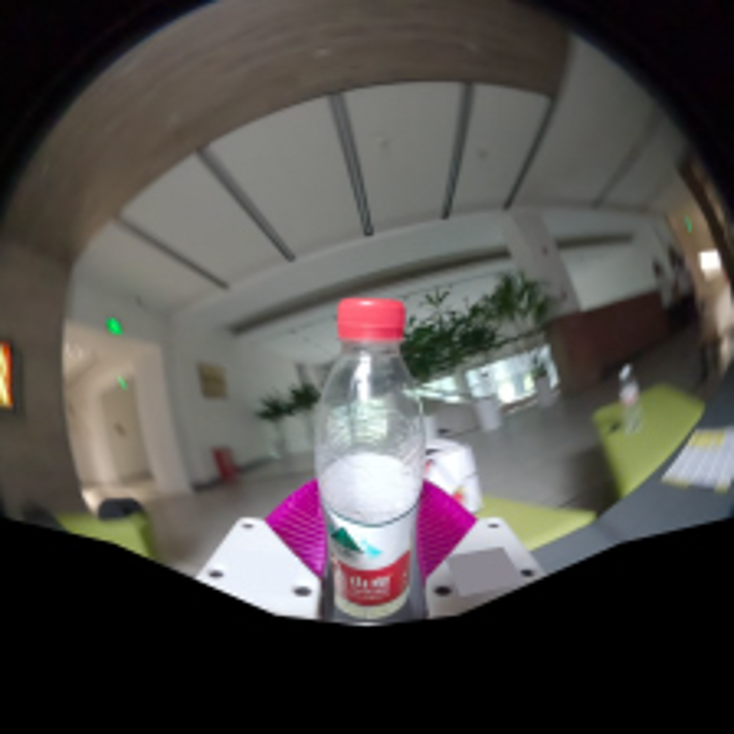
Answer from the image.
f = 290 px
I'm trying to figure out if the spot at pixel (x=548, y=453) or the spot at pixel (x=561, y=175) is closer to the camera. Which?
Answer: the spot at pixel (x=548, y=453)
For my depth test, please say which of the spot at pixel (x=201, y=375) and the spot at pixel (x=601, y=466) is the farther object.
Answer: the spot at pixel (x=201, y=375)
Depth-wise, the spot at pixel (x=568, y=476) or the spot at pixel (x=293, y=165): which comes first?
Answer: the spot at pixel (x=568, y=476)
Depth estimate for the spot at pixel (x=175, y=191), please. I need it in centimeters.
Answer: 190 centimeters
